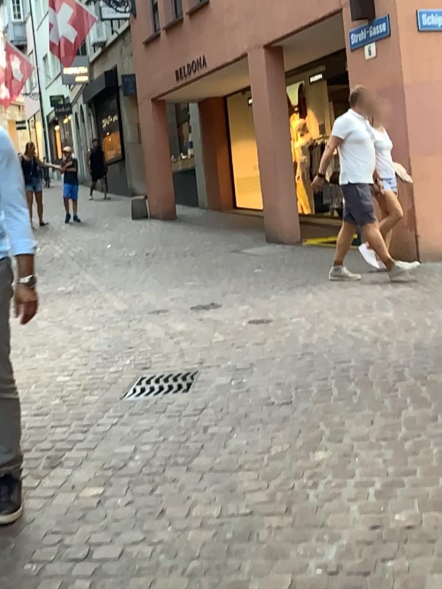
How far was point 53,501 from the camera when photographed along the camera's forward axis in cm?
350

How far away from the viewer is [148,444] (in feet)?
13.2

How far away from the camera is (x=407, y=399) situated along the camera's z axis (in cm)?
424

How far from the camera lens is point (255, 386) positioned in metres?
4.74

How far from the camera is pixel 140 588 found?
275 cm

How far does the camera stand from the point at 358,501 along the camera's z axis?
10.4 ft

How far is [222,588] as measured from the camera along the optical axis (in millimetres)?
2694
